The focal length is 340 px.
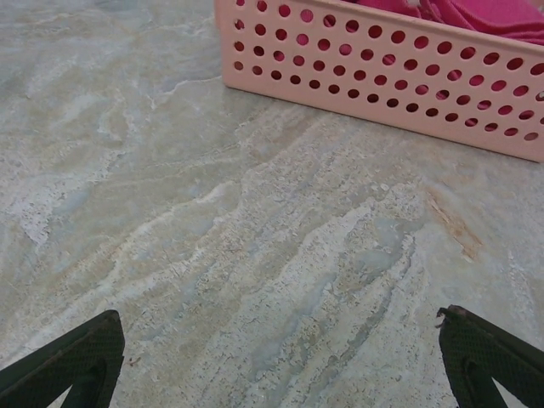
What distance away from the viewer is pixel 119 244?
17.4 cm

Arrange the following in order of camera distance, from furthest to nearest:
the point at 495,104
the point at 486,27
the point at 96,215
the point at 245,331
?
the point at 495,104
the point at 486,27
the point at 96,215
the point at 245,331

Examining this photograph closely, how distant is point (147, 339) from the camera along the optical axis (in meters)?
0.147

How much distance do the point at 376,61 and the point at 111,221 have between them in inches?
7.89

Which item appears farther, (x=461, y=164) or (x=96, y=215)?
(x=461, y=164)

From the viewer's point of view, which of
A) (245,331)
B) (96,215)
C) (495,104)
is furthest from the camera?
(495,104)

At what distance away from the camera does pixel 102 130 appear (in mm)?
224

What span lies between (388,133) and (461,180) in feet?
0.210

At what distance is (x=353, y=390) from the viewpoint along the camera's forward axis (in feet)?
0.474

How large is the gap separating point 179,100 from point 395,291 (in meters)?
0.201

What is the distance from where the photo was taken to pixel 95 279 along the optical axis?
0.161 metres

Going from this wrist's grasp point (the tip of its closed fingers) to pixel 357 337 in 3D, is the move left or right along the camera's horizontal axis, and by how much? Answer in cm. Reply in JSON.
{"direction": "right", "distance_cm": 3.7}

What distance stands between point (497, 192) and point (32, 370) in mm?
269

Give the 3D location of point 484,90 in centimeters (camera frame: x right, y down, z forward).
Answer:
(14.7, -8.0, 23.3)

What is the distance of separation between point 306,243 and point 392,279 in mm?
50

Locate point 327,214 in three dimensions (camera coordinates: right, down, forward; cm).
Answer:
(3.2, 0.6, 20.3)

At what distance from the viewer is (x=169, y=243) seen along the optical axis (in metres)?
0.178

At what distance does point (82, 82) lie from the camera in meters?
0.254

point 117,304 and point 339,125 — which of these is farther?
point 339,125

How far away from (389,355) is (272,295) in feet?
0.203

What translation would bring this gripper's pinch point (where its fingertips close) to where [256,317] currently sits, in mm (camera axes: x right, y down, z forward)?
(-11, 19, 65)

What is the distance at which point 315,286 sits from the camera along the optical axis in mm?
173

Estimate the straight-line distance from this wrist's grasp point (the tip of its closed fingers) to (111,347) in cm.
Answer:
4.6

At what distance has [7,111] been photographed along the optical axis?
224mm

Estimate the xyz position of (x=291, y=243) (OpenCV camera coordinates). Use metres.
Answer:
(0.009, 0.022, 0.188)

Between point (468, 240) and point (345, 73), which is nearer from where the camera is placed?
point (468, 240)

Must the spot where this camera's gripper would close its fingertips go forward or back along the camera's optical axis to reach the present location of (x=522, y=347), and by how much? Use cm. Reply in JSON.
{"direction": "back", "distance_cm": 2.7}
